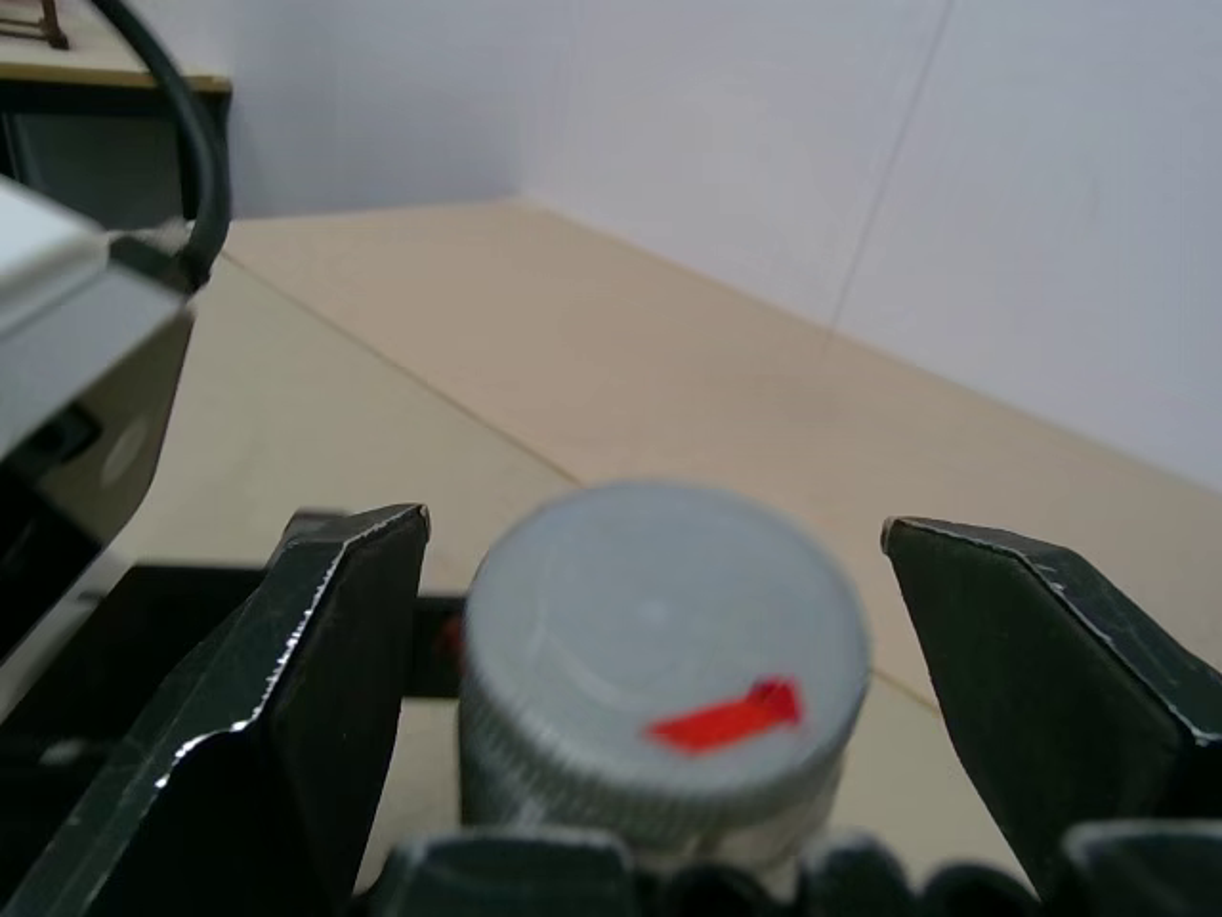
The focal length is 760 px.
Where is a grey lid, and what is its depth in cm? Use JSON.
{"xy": [634, 606], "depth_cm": 8.2}
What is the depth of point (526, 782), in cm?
6.8
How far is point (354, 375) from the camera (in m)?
0.452
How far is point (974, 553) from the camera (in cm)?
8.2
